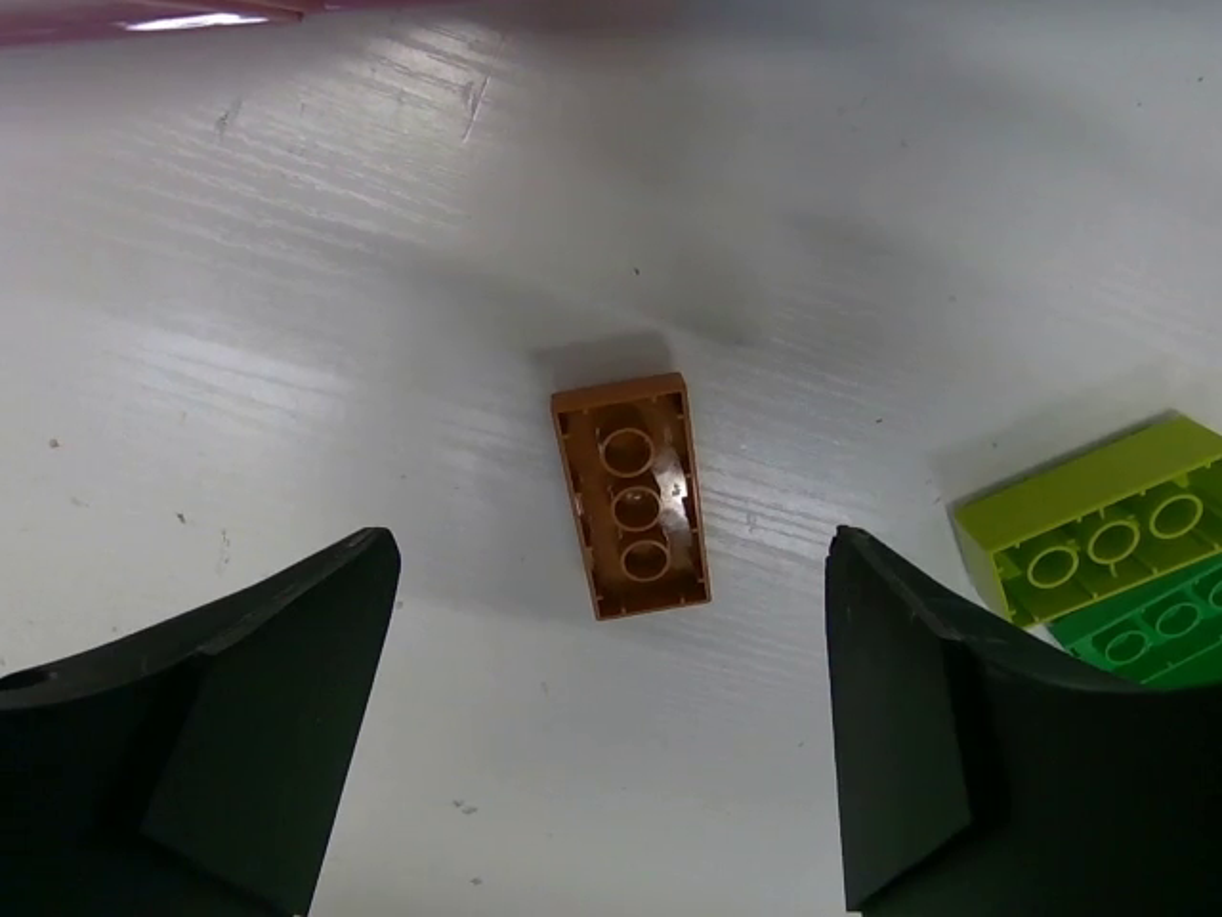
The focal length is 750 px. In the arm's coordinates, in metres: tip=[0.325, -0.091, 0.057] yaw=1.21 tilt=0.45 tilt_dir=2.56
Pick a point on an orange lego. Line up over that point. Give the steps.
Orange lego: at (621, 430)
Spot straight below the gripper: (571, 463)
Gap right in the image ≈ 0.011 m
Gap up in the image ≈ 0.010 m
Image right, in the arm's axes = (cos(yaw), sin(yaw)) = (cos(1.21), sin(1.21)) = (0.353, 0.936)
Image up, in the arm's axes = (-sin(yaw), cos(yaw)) = (-0.936, 0.353)
Move = gap right × image right + gap up × image up = 0.011 × (0.353, 0.936) + 0.010 × (-0.936, 0.353) = (-0.005, 0.014) m
Target = tip + move = (0.325, -0.091) + (-0.005, 0.014) = (0.320, -0.077) m
Distance to move = √((-0.005)² + 0.014²) = 0.015 m
Lined up before moving (within 0.02 m)? 0.015 < 0.02, so yes
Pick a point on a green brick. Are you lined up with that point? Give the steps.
Green brick: at (1117, 516)
Spot straight below the gripper: (571, 463)
Gap right in the image ≈ 0.138 m
Gap up in the image ≈ -0.013 m
Image right, in the arm's axes = (cos(yaw), sin(yaw)) = (cos(1.21), sin(1.21)) = (0.353, 0.936)
Image up, in the arm's axes = (-sin(yaw), cos(yaw)) = (-0.936, 0.353)
Move = gap right × image right + gap up × image up = 0.138 × (0.353, 0.936) + (-0.013) × (-0.936, 0.353) = (0.061, 0.125) m
Target = tip + move = (0.325, -0.091) + (0.061, 0.125) = (0.386, 0.034) m
Distance to move = √(0.061² + 0.125²) = 0.139 m
Lined up (within 0.02 m)? 0.139 ≥ 0.02, so no
